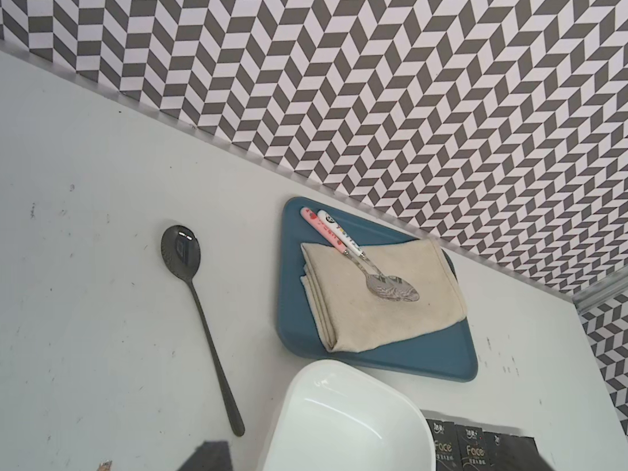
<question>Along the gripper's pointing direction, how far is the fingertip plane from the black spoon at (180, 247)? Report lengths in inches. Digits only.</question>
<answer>11.8</answer>
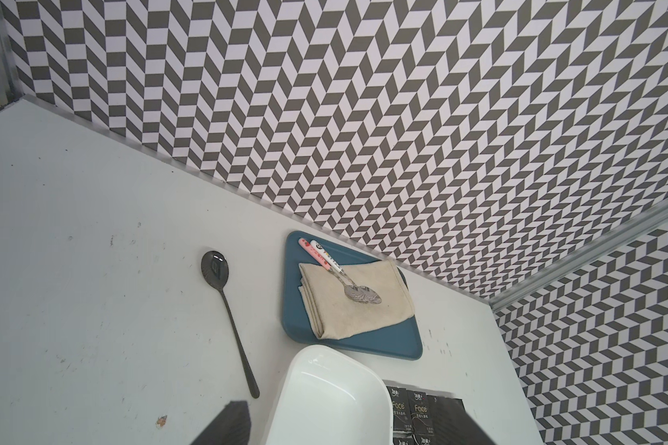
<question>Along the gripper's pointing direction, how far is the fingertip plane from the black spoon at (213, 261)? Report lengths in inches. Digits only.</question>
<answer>11.9</answer>
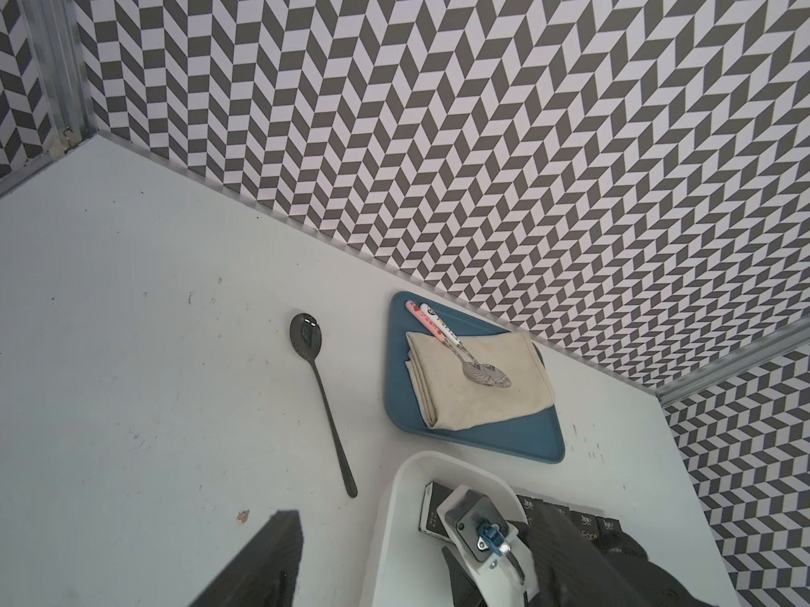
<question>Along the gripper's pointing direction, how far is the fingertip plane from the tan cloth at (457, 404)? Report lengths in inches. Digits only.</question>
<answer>12.0</answer>
